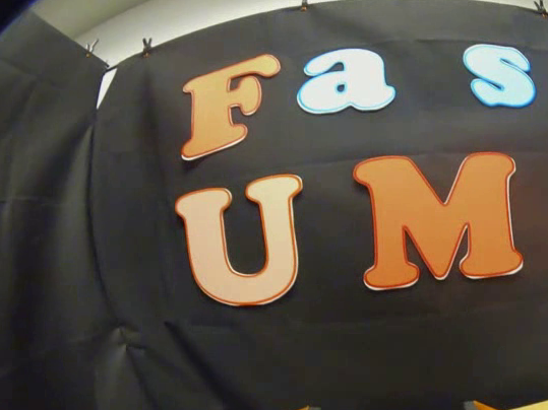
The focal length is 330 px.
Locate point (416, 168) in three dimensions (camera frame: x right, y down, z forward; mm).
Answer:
(271, -88, 591)

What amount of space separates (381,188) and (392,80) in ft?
0.92

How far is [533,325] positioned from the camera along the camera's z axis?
1.541 ft

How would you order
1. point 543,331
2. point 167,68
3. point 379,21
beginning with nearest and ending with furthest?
point 543,331 → point 379,21 → point 167,68

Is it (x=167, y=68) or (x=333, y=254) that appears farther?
(x=167, y=68)

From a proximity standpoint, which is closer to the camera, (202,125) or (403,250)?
(403,250)

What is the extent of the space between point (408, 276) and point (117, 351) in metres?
0.71

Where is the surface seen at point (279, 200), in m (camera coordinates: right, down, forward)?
(0.010, -0.011, 0.673)

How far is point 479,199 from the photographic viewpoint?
54.5 centimetres

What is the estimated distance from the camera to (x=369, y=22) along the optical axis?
2.255 ft

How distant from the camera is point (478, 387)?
1.599 feet

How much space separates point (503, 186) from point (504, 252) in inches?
6.17

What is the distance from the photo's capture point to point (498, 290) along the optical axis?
508mm

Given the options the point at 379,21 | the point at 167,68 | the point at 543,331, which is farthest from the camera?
the point at 167,68

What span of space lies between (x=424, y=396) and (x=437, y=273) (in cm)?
32.1

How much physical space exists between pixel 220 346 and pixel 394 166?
0.59m

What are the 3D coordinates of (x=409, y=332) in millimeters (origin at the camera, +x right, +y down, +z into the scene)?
(260, 288, 555)

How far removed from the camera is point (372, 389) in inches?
22.16

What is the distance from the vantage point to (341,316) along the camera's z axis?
23.77 inches

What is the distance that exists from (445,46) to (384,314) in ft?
2.34

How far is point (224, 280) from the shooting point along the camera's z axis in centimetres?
69.6

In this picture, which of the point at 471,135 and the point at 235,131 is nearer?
the point at 471,135

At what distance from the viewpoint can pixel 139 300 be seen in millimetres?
753
